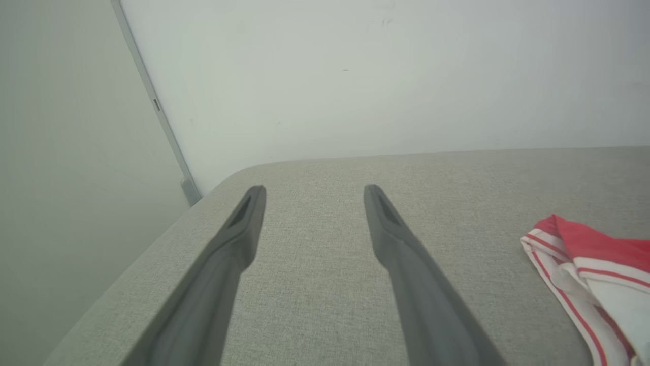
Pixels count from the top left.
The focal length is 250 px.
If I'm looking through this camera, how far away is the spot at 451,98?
0.612 metres
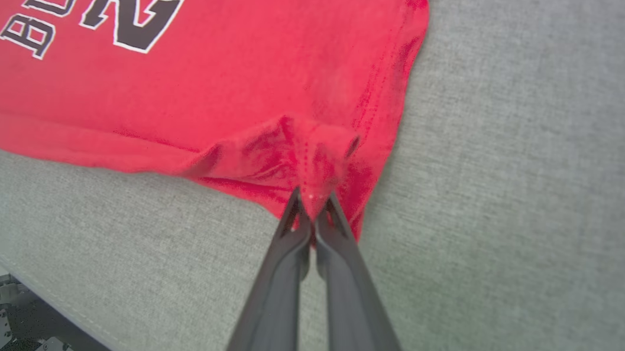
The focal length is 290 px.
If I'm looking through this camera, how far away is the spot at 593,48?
0.130 metres
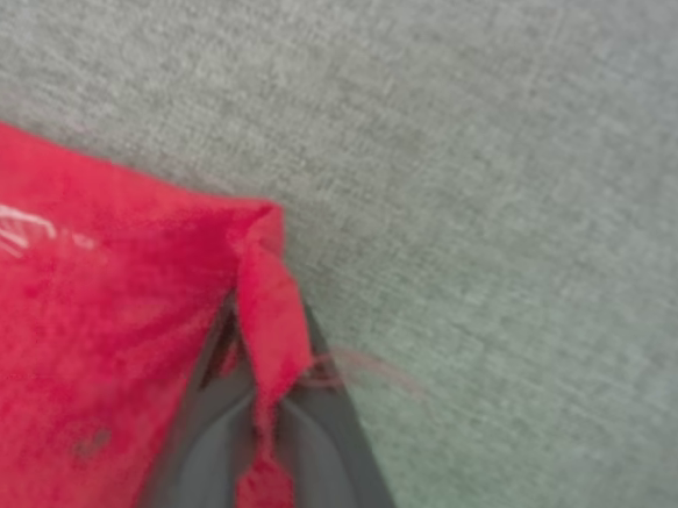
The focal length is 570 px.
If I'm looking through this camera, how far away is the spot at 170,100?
0.094 metres
